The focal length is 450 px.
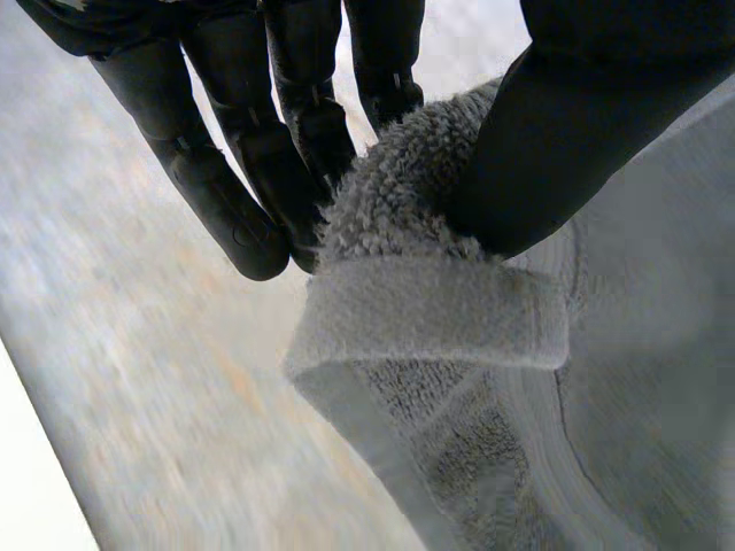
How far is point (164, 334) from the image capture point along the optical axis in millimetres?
528

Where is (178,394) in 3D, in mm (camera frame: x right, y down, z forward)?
(-217, 132, 514)

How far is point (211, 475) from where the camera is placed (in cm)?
49.3

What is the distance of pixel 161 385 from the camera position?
1.697ft

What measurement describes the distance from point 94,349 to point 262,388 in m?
0.21

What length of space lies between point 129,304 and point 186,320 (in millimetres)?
77

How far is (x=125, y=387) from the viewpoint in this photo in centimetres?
52.1

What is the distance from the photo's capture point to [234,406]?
1.655ft

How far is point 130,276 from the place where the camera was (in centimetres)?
54.6

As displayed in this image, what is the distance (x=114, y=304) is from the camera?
541 mm

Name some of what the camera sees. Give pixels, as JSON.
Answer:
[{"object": "grey terry towel", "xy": [431, 317]}]

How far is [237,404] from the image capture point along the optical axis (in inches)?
19.87

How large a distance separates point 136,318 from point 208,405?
139 millimetres

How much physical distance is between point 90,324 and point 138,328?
0.206ft

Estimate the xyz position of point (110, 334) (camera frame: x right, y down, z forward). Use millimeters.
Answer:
(-308, 66, 534)
